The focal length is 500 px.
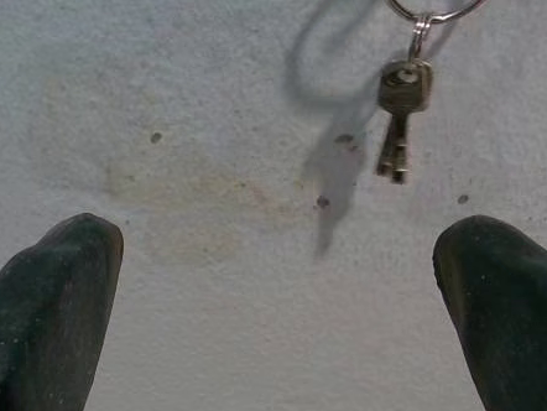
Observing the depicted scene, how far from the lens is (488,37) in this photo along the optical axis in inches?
6.01

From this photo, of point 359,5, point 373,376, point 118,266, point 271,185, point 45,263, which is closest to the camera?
point 45,263

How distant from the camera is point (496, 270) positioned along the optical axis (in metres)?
0.084

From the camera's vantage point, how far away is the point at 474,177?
0.176 m

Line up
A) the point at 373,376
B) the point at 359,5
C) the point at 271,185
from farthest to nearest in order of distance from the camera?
the point at 373,376, the point at 271,185, the point at 359,5

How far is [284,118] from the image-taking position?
165 mm

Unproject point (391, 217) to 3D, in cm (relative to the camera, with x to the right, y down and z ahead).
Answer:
(4.2, 0.4, 18.4)

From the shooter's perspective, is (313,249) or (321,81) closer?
(321,81)

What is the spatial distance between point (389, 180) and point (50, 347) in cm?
13.4

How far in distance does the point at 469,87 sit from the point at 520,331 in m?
0.102

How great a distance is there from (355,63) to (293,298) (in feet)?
0.310

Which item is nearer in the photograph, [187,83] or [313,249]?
[187,83]

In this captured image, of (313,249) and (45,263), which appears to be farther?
(313,249)

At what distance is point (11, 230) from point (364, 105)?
0.445 feet

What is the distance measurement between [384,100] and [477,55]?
0.029m

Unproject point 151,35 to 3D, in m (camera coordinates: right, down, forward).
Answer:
(-0.037, -0.051, 0.149)

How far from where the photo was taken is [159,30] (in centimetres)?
14.9

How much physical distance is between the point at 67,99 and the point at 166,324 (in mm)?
100

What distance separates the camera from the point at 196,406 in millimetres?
231

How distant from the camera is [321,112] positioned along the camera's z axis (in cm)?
16.4

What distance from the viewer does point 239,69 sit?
0.156 metres

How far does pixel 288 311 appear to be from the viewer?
0.205 meters

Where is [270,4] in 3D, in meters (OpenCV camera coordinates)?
(-0.001, -0.058, 0.147)
